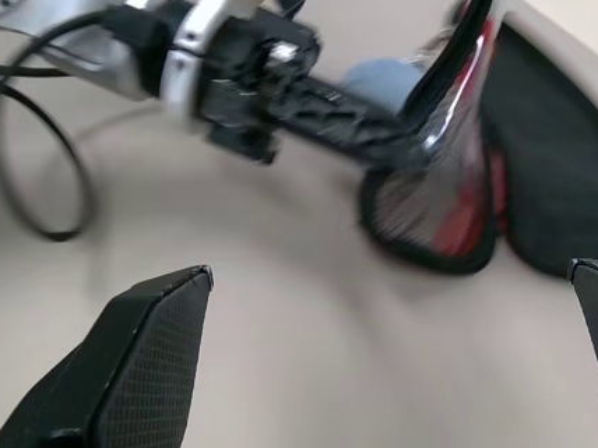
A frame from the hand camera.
Query: Is point (370, 137) nearer than 10cm to the camera or not? (Y/N)
Result: N
Query: Is point (519, 186) nearer than 30cm to the camera or not? (Y/N)
Result: N
Query: Is point (78, 235) nearer than 10cm to the camera or not? (Y/N)
Result: N
Query: Is point (104, 254) nearer than 10cm to the camera or not? (Y/N)
Result: N
Query: Is point (49, 11) nearer than 50cm to the camera or not? (Y/N)
Result: Y
Query: Is point (343, 306) nearer than 40cm to the camera or not? (Y/N)
Result: Y
Query: What's the depth of point (379, 348) in this frame?
Result: 26.9cm
